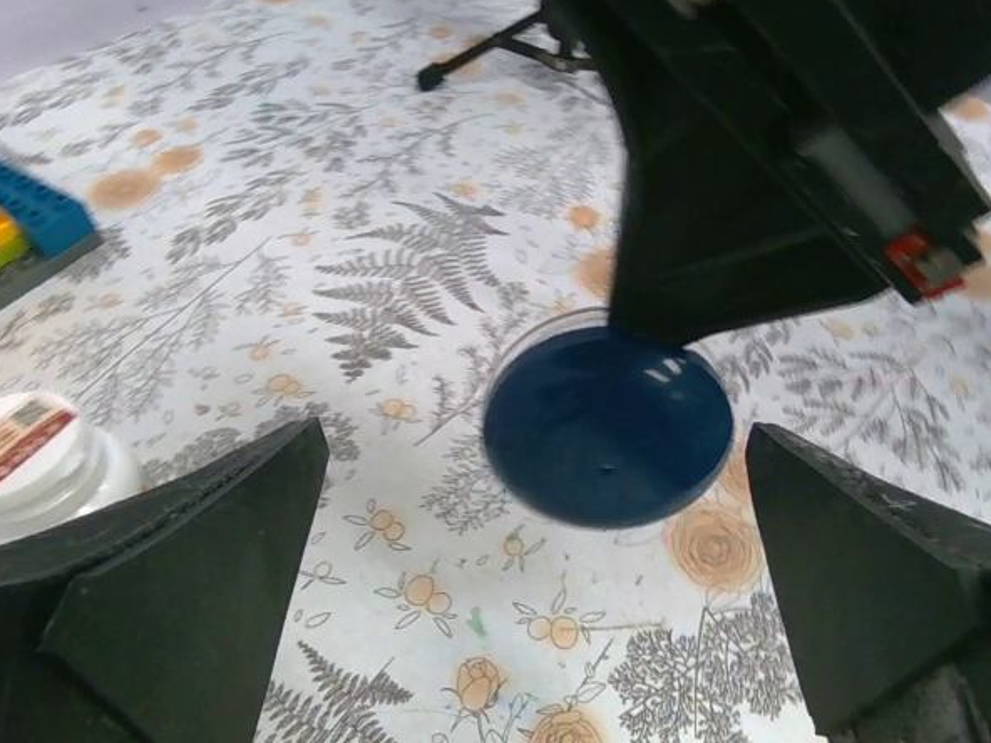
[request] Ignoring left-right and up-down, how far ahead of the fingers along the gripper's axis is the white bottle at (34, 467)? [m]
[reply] 0.023 meters
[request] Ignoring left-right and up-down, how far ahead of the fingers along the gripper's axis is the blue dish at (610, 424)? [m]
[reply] 0.030 meters
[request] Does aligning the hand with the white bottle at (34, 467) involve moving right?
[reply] Nope
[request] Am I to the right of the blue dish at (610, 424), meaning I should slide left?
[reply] Nope
